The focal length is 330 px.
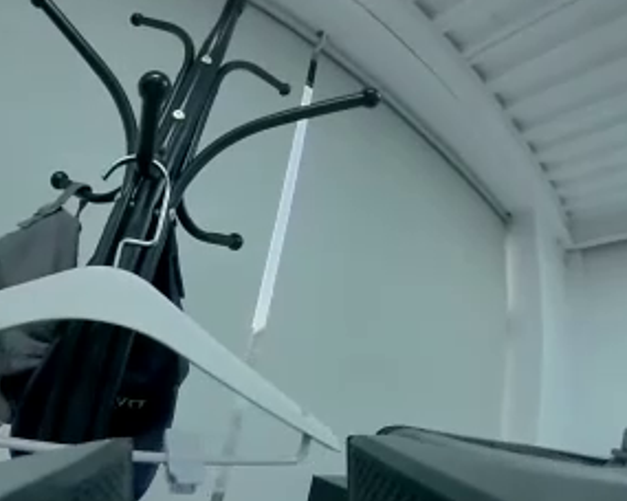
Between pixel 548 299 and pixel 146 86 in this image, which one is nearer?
pixel 146 86

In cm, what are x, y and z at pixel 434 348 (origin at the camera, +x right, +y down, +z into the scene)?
(52.0, 40.3, 136.9)

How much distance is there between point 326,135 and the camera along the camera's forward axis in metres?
1.22

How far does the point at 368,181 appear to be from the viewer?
1314 millimetres

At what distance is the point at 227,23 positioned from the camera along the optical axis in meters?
0.37

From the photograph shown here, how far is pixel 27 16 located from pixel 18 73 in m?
0.22

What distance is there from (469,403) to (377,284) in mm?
867

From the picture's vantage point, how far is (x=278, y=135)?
1064mm

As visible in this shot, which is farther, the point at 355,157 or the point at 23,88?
the point at 355,157

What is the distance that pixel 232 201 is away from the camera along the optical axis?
2.914ft

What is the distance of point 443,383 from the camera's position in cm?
136.9

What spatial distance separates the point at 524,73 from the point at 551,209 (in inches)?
43.58

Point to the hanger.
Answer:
(69, 315)

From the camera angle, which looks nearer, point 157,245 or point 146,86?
point 146,86

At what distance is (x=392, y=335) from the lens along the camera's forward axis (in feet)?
3.94

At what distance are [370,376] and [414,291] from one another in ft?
1.41

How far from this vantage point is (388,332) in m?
1.18

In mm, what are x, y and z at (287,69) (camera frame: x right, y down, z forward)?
(-80, -687, 1190)
